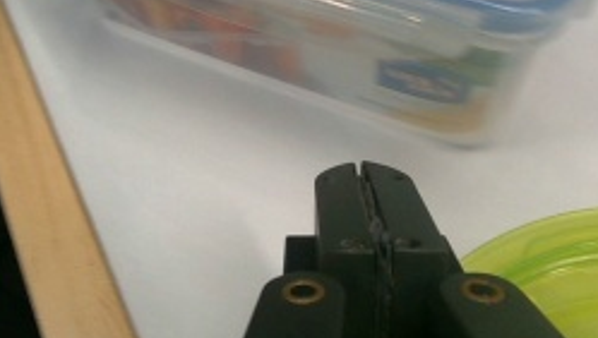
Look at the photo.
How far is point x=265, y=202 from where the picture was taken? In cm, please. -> 18.3 cm
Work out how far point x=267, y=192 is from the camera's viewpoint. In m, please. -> 0.185 m
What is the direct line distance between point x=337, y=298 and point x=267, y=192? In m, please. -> 0.116 m
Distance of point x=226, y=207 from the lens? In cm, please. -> 18.3 cm
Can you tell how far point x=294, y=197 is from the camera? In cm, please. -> 18.2 cm
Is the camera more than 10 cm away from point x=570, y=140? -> yes
